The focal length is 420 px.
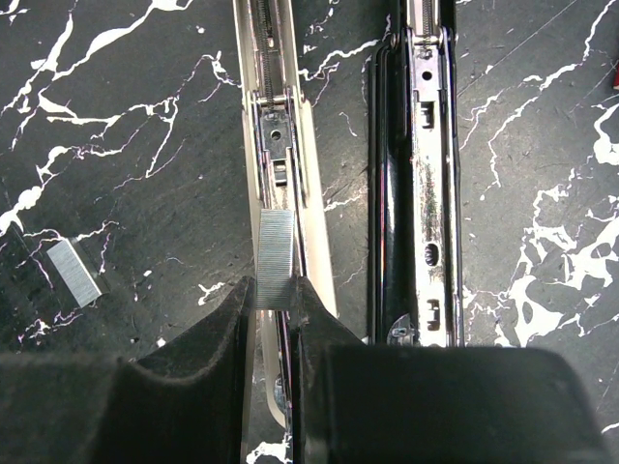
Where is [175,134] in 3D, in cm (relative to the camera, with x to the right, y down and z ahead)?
(-6.4, -4.6, 19.9)

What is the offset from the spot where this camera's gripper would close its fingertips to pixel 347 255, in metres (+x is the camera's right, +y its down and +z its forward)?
(0.030, -0.008, 0.047)

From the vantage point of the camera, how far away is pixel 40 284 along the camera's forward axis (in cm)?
20.0

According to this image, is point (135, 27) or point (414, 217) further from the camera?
point (135, 27)

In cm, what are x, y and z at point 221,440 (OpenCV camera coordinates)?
(-1.5, 3.4, 6.8)

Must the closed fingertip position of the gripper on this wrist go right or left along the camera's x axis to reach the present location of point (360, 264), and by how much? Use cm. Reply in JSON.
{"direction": "right", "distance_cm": 3.6}

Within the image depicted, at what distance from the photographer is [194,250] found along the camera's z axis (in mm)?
198

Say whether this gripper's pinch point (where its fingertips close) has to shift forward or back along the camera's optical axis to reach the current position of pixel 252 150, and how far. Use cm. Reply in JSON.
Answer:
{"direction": "forward", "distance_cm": 2.2}

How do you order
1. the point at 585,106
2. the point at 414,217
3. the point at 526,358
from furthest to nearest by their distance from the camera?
1. the point at 585,106
2. the point at 414,217
3. the point at 526,358

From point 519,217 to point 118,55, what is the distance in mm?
204

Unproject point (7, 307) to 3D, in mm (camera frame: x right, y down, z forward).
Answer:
(-150, 38, 201)

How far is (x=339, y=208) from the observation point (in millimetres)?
196

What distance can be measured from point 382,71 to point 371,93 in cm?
1.1

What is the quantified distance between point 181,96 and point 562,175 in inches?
7.10

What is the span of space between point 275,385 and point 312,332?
0.081 metres

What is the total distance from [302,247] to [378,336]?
6.0 cm

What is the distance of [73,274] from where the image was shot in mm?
192

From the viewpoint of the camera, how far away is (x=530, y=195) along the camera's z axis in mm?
193

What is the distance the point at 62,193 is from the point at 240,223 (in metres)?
0.090

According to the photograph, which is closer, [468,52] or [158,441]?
[158,441]

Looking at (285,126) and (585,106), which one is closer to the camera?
(285,126)

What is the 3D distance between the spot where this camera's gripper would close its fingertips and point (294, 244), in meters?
0.018

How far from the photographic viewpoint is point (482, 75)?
0.194 m

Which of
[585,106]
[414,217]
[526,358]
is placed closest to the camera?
[526,358]

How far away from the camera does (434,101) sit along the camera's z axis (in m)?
0.168

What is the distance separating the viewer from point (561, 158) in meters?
0.193

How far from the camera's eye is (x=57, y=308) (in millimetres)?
200
